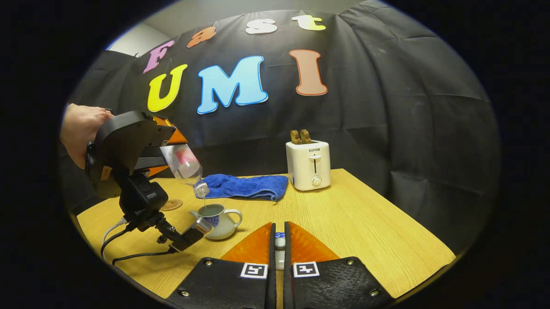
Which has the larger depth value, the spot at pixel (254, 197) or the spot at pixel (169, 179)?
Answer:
The spot at pixel (169, 179), I'd say.
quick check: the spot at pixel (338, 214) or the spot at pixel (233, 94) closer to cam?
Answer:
The closer one is the spot at pixel (338, 214).
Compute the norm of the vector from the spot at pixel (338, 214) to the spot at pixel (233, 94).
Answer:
Just about 674mm.
